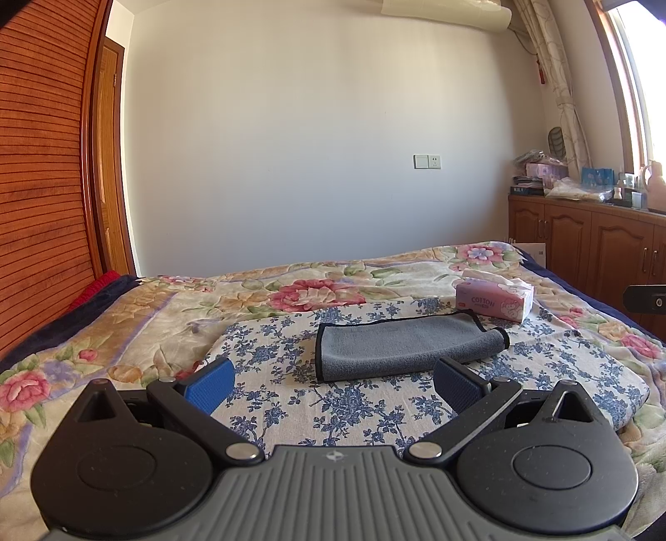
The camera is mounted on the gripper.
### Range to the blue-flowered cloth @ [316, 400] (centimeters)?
38.1 centimeters.

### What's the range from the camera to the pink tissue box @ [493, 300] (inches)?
22.0 inches.

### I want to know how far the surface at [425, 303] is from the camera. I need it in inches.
26.5 inches.

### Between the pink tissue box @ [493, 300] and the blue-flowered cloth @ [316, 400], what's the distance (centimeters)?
39.9 centimeters.

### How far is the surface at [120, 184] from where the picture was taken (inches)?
60.8 inches.

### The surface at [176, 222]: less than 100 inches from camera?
Yes.

